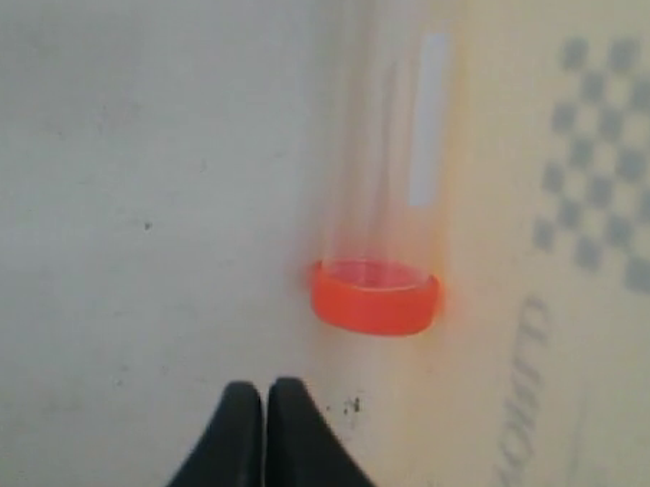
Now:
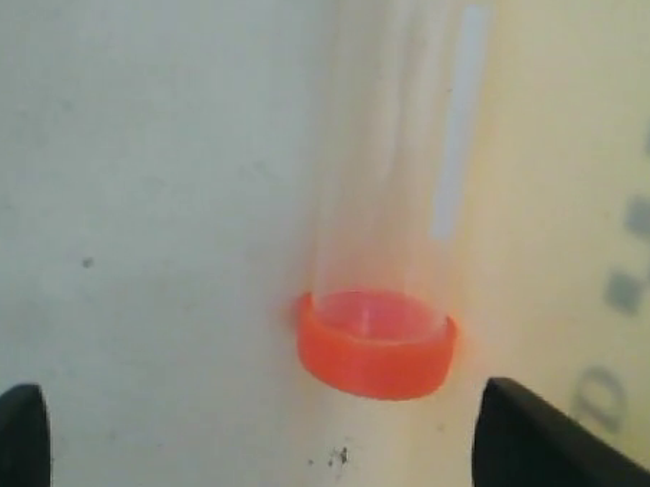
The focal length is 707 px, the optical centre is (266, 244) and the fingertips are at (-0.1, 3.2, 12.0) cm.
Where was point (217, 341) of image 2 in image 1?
[246, 295]
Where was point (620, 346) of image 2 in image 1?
[544, 277]
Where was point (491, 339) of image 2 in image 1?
[463, 287]
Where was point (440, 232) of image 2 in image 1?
[422, 204]
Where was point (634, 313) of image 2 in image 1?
[551, 249]
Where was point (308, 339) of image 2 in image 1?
[319, 292]
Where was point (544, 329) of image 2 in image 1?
[497, 273]
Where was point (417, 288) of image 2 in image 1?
[404, 247]
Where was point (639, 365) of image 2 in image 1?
[556, 289]
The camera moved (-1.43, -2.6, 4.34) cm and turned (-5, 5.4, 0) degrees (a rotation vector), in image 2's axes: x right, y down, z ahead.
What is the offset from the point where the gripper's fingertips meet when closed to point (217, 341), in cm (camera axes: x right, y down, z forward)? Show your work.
Same point in image 1: (246, 295)
Lens distortion: small
Without the rotation = (246, 295) rotated by (5, -5.4, 0) degrees = (179, 233)
Shift in y = 233 − 341 = -108 px
Pixels from centre = 233 − 244 = -11 px
Depth = (focal length × move down − pixels from centre × move ahead) / shift = (707 × (-2.6) − (-11) × 4.34) / (-108) = (-1838.2 − (-47.74)) / (-108) = -1790.46 / (-108) = 16.6 cm
Right of the camera = (x − centre x) × depth / focal length = (217 − 266) × 16.6 / 707 = -1.2 cm
Down from the camera = (y − centre y) × depth / focal length = (341 − 244) × 16.6 / 707 = 2.3 cm
From the fingertips = (right, down, depth) − fingertips = (-1.2, 2.3, 16.6) − (-0.1, 3.2, 12.0) = (-1.1, -0.9, 4.6) cm
Is that point where the fingertips would close? no
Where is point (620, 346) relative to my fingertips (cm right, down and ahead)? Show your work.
Same point in image 1: (544, 277)
Lens distortion: small
Without the rotation = (544, 277) rotated by (5, -5.4, 0) degrees = (470, 215)
Shift in x = 470 − 620 = -150 px
Pixels from centre = 470 − 266 = 204 px
Depth = (focal length × move right − pixels from centre × move ahead) / shift = (707 × (-1.43) − 204 × 4.34) / (-150) = (-1011.01 − 885.36) / (-150) = -1896.37 / (-150) = 12.6 cm
Right of the camera = (x − centre x) × depth / focal length = (620 − 266) × 12.6 / 707 = 6.3 cm
Down from the camera = (y − centre y) × depth / focal length = (346 − 244) × 12.6 / 707 = 1.8 cm
From the fingertips = (right, down, depth) − fingertips = (6.3, 1.8, 12.6) − (-0.1, 3.2, 12.0) = (6.4, -1.4, 0.6) cm
Is that point where the fingertips would close? no
